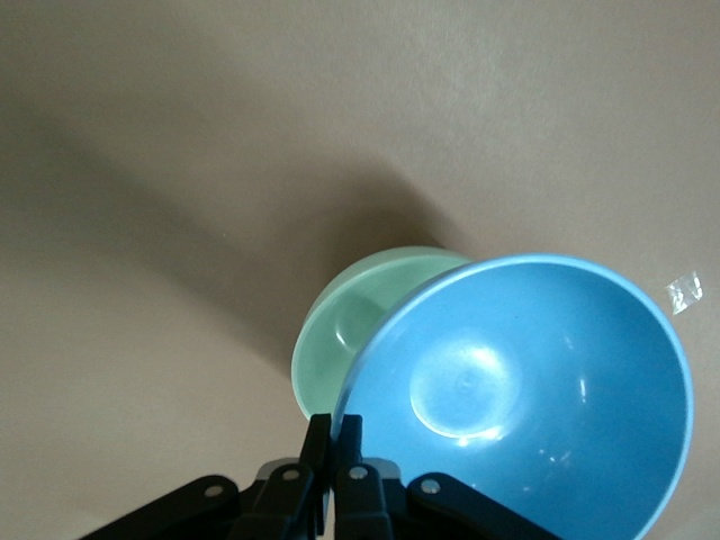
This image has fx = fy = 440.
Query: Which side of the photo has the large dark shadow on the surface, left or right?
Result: The left side
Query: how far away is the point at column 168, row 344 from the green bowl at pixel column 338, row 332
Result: Approximately 108 mm
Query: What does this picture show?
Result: A black gripper is at the rim of a blue bowl that overlaps a pale green bowl on a plain beige surface, with a small piece of clear plastic or tape to the right.
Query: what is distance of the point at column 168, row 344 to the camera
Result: Approximately 267 mm
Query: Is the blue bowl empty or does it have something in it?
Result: Empty
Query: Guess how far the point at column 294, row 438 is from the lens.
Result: Approximately 317 mm
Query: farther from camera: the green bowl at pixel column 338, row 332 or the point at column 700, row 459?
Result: The point at column 700, row 459
